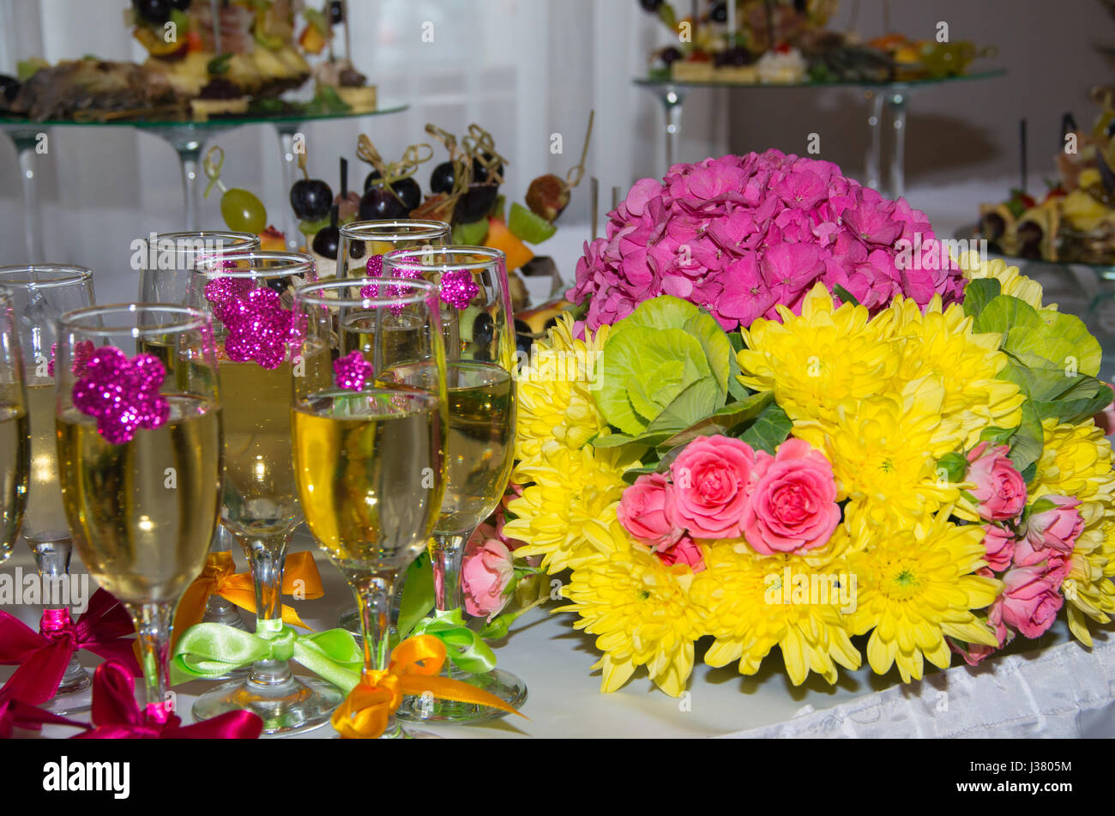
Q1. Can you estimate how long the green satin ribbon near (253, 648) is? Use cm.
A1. 8 centimeters.

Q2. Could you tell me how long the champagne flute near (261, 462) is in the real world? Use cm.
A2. 19 centimeters.

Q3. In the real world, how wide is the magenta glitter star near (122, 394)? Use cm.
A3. 3 centimeters.

